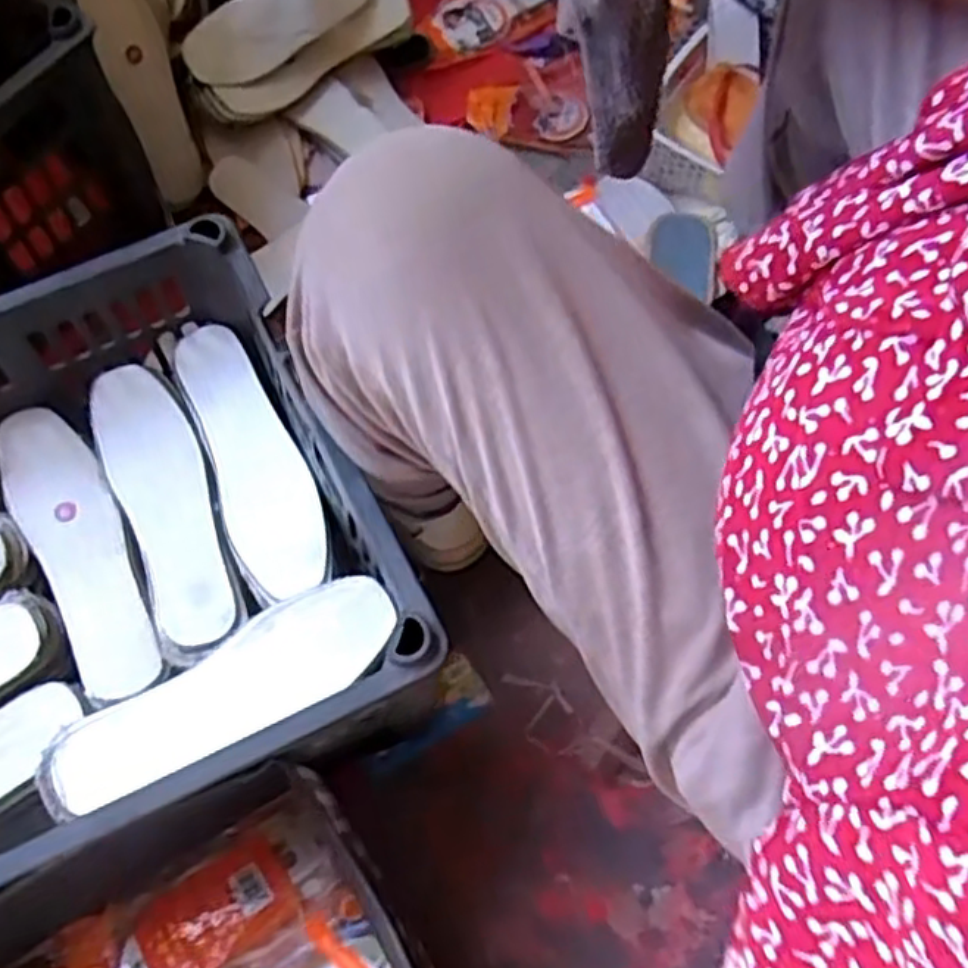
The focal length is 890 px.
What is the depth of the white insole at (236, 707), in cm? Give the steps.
Edge pixels: (38, 783), (393, 605)
Physical span: about 24.1 cm
Span in the image = sqrt((393 - 38)^2 + (783 - 605)^2) = 397 px
Distance = focal length * physical span / span in the image = 890 * 24.1 / 397 = 54.0 cm
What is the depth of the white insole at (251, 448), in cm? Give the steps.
Edge pixels: (211, 323), (296, 596)
Physical span: about 20.7 cm
Span in the image = sqrt((296 - 211)^2 + (596 - 323)^2) = 286 px
Distance = focal length * physical span / span in the image = 890 * 20.7 / 286 = 64.4 cm
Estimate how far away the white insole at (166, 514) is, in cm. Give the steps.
Edge pixels: (121, 365), (215, 646)
Physical span: about 21.3 cm
Span in the image = sqrt((215 - 121)^2 + (646 - 365)^2) = 296 px
Distance = focal length * physical span / span in the image = 890 * 21.3 / 296 = 64.0 cm
